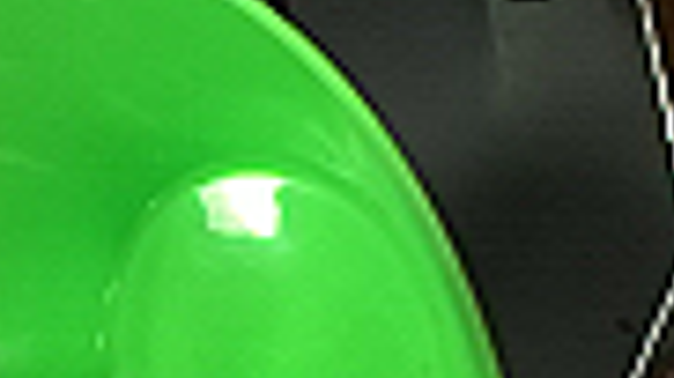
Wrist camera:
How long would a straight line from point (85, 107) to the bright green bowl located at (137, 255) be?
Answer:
Approximately 45 millimeters.
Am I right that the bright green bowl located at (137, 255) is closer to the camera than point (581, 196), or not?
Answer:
Yep.
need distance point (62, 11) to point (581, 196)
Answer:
Approximately 328 millimeters.
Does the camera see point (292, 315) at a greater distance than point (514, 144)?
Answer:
Nope.
